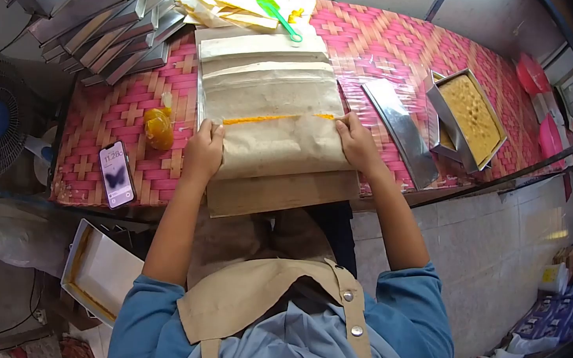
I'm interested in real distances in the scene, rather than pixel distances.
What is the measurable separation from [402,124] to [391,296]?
38.6cm

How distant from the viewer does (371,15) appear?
61.9 centimetres

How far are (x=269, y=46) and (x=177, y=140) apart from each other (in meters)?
0.302

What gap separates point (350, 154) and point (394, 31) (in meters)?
0.528

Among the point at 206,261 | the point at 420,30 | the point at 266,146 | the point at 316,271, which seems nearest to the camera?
the point at 316,271

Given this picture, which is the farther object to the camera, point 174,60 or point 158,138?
point 174,60

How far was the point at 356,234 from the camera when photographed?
46.10 inches

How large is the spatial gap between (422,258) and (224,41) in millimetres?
606

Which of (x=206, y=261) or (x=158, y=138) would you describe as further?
(x=206, y=261)

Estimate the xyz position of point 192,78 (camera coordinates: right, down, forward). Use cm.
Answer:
(-21.3, -23.8, 49.9)

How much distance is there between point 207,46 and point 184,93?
123 mm

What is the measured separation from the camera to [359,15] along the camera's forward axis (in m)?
0.612

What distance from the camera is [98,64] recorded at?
0.369 meters

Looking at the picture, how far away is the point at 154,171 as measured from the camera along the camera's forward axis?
445 millimetres

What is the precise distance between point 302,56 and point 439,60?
0.509 meters

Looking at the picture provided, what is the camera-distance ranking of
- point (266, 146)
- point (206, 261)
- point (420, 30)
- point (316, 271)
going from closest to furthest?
point (316, 271) < point (266, 146) < point (206, 261) < point (420, 30)

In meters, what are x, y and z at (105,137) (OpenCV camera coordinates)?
(-0.421, -0.097, 0.443)

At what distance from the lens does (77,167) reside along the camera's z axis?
419 mm

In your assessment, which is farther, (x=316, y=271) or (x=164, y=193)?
(x=164, y=193)

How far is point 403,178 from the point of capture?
1.637 ft

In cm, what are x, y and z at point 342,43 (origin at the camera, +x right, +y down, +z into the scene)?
(16.5, -36.0, 56.9)

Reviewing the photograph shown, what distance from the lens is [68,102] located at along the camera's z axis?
1.474ft

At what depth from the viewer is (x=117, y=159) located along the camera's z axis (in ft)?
1.402
